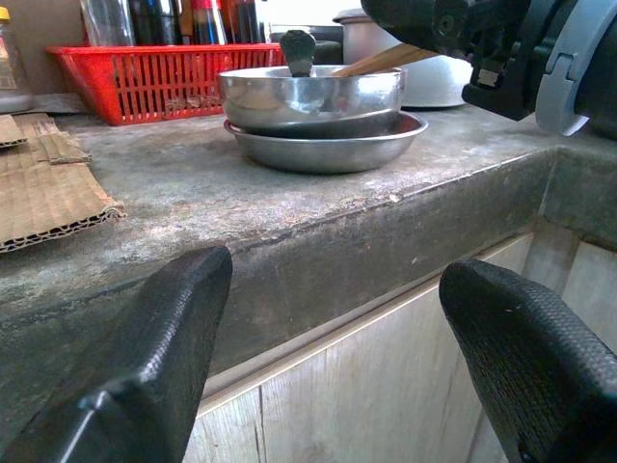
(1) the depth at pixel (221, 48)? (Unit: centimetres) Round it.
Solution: Maybe 46 cm.
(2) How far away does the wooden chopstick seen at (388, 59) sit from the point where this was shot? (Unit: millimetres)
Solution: Depth: 264 mm.
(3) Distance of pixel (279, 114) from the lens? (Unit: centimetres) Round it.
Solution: 26 cm or so.
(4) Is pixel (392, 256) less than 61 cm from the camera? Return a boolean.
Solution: true
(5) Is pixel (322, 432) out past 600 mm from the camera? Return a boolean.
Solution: false
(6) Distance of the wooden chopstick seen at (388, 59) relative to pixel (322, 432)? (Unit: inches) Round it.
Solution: Approximately 11 in.
